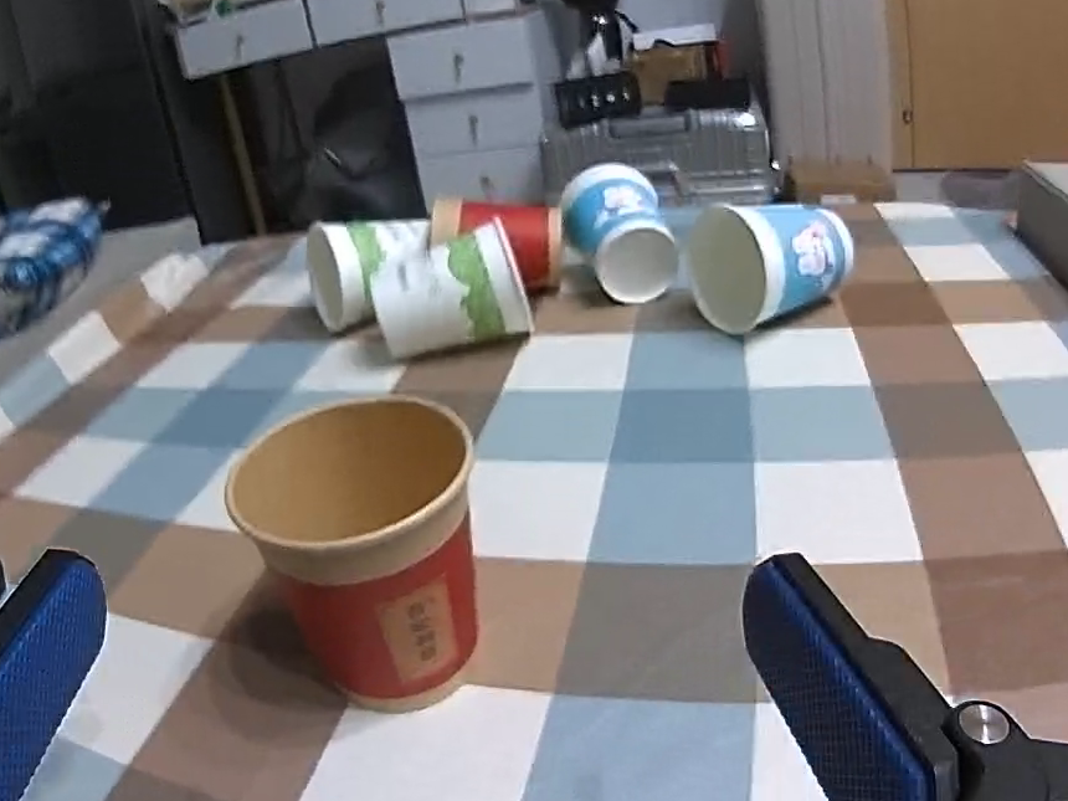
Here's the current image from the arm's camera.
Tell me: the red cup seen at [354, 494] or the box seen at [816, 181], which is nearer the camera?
red cup
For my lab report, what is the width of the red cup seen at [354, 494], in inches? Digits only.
2.2
